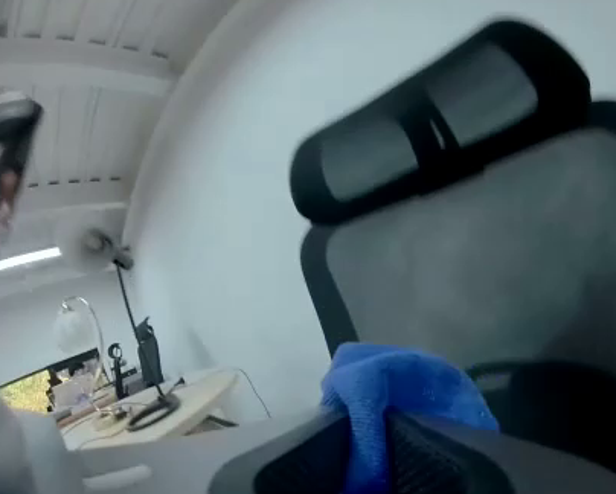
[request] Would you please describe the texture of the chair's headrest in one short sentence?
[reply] The headrest has a see-through mesh panel set in a dark frame.
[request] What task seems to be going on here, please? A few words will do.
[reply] Possibly wiping or picking up fabric by a chair.
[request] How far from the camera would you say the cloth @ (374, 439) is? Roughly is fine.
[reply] Around 8 cm
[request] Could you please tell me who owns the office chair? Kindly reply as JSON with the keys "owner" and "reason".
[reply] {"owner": null, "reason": "The photo doesn't show who owns the chair, so I can't tell."}
